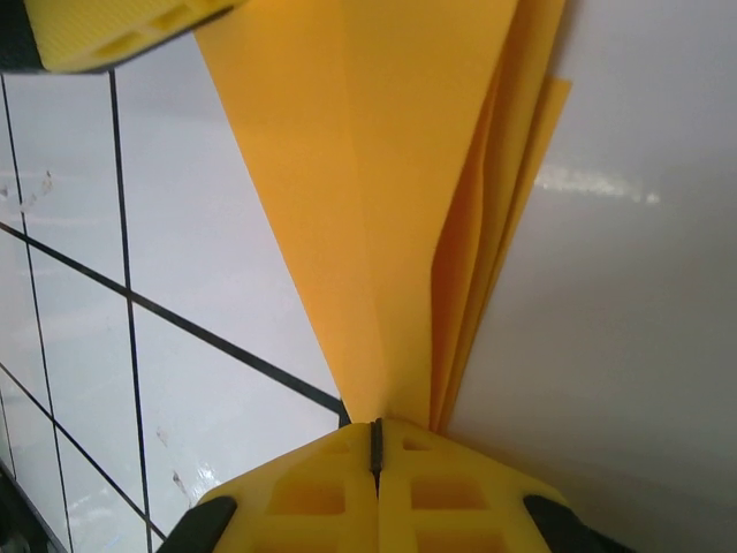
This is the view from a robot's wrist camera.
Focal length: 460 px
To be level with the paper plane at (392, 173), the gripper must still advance 12 millimeters.
